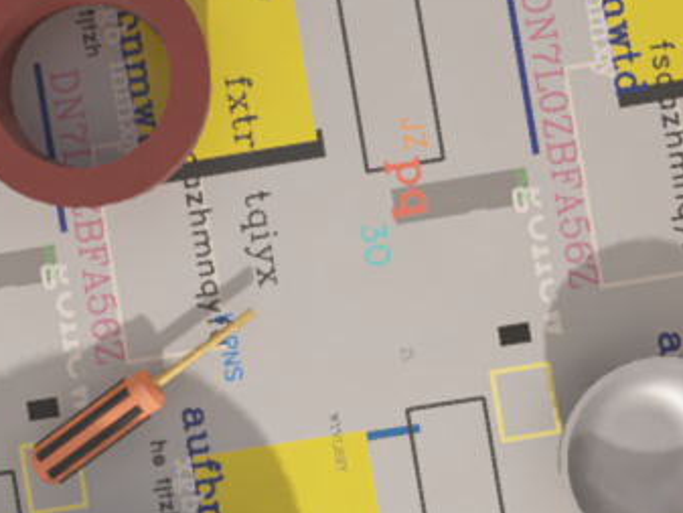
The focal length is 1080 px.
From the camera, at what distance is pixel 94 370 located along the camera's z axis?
0.489 meters

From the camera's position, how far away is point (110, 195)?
1.435 feet

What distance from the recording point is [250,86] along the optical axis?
1.602 feet

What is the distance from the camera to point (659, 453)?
1.691 feet

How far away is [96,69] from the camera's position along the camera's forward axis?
480mm
